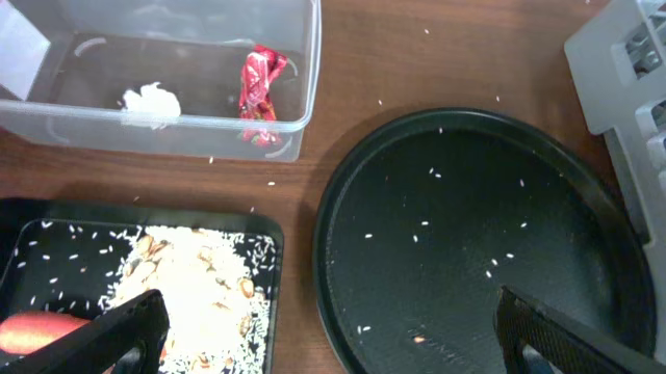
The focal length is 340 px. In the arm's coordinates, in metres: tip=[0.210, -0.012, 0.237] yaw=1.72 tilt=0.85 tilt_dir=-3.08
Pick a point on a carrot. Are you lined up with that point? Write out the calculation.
Carrot: at (31, 328)
Where the gripper would land if it went straight down: (306, 320)
Error right in the picture ≈ -0.223 m
Error up in the picture ≈ -0.010 m
Picture right, in the arm's axes = (cos(yaw), sin(yaw)) = (cos(1.72), sin(1.72)) = (-0.149, 0.989)
Picture up, in the arm's axes = (-sin(yaw), cos(yaw)) = (-0.989, -0.149)
Move = error right × picture right + error up × picture up = -0.223 × (-0.149, 0.989) + (-0.010) × (-0.989, -0.149) = (0.043, -0.219) m
New position = tip + move = (0.210, -0.012) + (0.043, -0.219) = (0.253, -0.231) m
Distance to move = √(0.043² + (-0.219)²) = 0.223 m
Lined up (within 0.02 m)? 0.223 ≥ 0.02, so no
